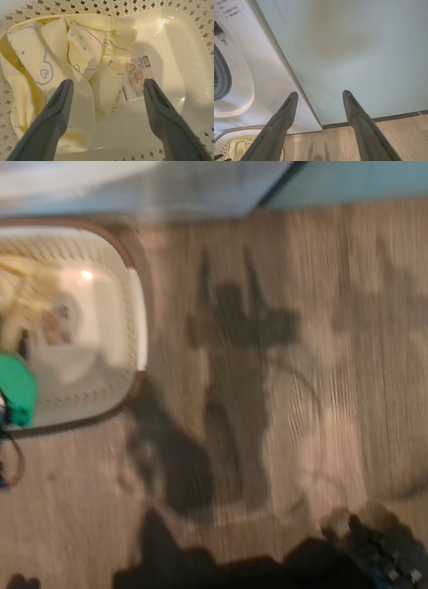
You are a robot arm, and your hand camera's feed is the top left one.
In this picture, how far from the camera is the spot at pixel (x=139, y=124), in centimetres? 26.3
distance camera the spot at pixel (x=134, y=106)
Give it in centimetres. 26.6
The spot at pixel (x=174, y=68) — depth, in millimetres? 247
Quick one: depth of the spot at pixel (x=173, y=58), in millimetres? 245
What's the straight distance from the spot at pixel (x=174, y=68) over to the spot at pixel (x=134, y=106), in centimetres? 7.7
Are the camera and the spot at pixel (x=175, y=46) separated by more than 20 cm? yep
